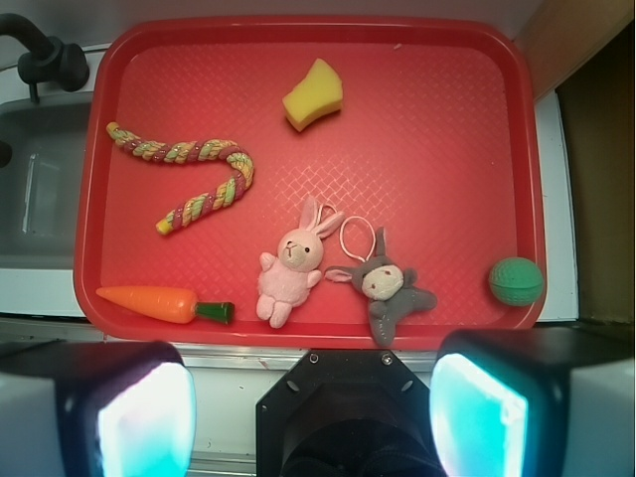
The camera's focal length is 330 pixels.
Operator: Which is further into the scene, the grey plush seen at x=384, y=284 or the red tray seen at x=447, y=149?
Options: the grey plush | the red tray
Robot: the red tray
Operator: Give the depth of the point at x=238, y=108 relative to the camera.
Options: 0.455 meters | 0.305 meters
Robot: 0.305 meters
Operator: distance from the yellow sponge seen at x=314, y=94 to the red tray seen at x=447, y=149?
Options: 0.076 meters | 0.129 meters | 0.045 meters
Robot: 0.129 meters
Operator: Range to the pink bunny seen at x=291, y=267?
Options: 0.426 meters | 0.257 meters
Robot: 0.257 meters
Operator: Given 0.1 meters, is the green ball seen at x=517, y=280 nearer the camera than that?
Options: Yes | No
Robot: No
